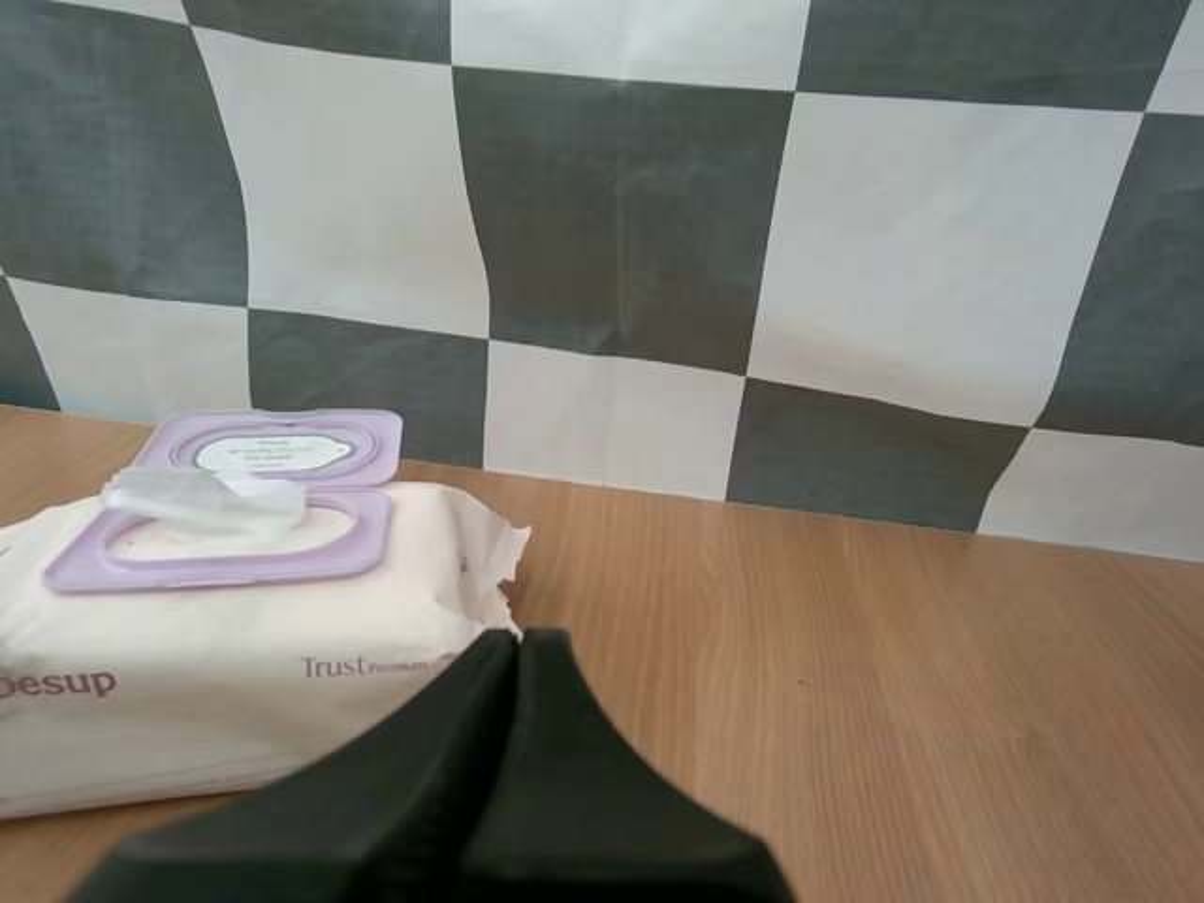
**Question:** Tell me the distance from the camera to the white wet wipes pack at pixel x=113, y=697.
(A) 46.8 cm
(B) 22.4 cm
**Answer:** B

